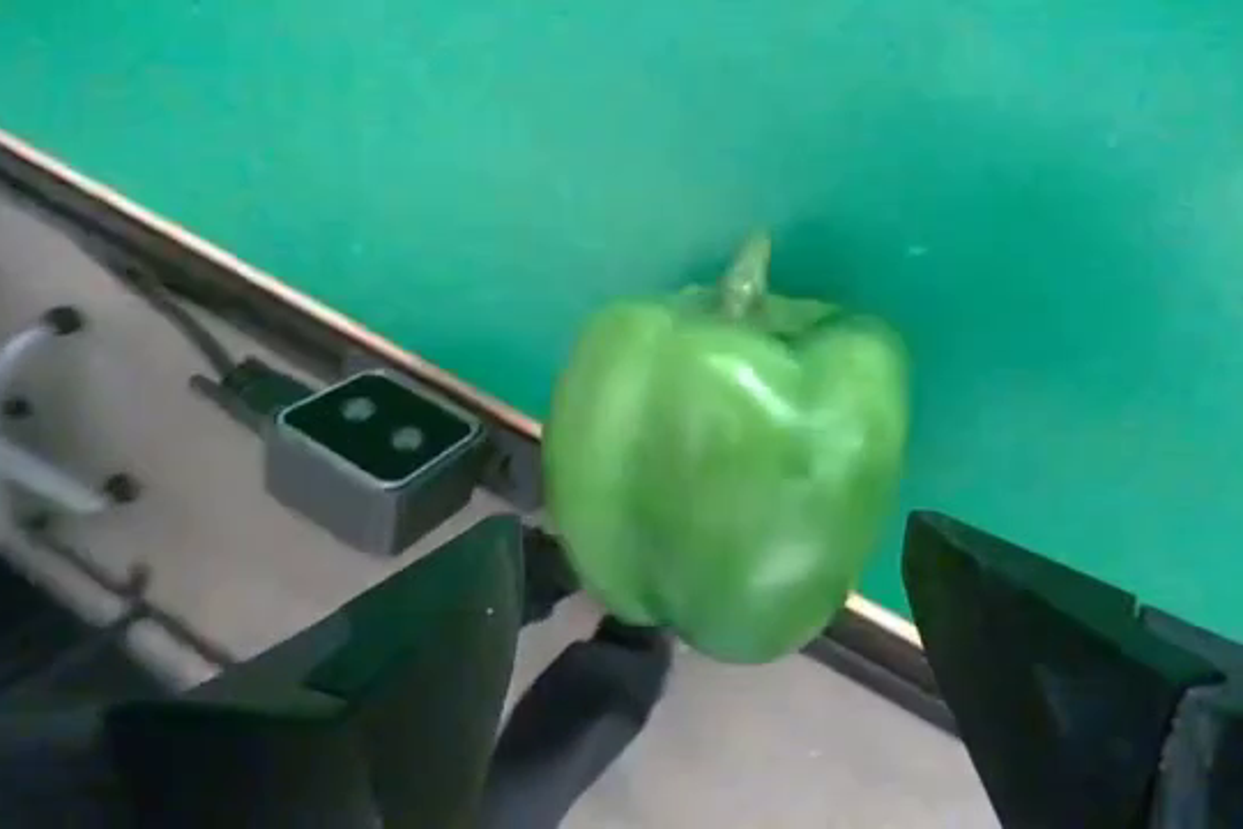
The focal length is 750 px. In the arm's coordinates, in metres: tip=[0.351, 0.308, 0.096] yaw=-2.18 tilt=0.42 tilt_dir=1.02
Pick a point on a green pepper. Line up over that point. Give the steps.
Green pepper: at (726, 480)
Going straight down, the gripper lands at: (776, 462)
Gap right in the image: about -0.009 m
Gap up in the image: about -0.005 m
Image right, in the arm's axes = (cos(yaw), sin(yaw)) = (cos(-2.18), sin(-2.18)) = (-0.572, -0.820)
Image up, in the arm's axes = (-sin(yaw), cos(yaw)) = (0.820, -0.572)
Move = gap right * image right + gap up * image up = -0.009 * (-0.572, -0.820) + (-0.005) * (0.820, -0.572) = (0.001, 0.010) m
Target = tip + move = (0.351, 0.308) + (0.001, 0.010) = (0.352, 0.318) m
Length of the move = sqrt(0.001^2 + 0.010^2) = 0.010 m
Lined up already (within 0.02 m)? 0.010 < 0.02, so yes
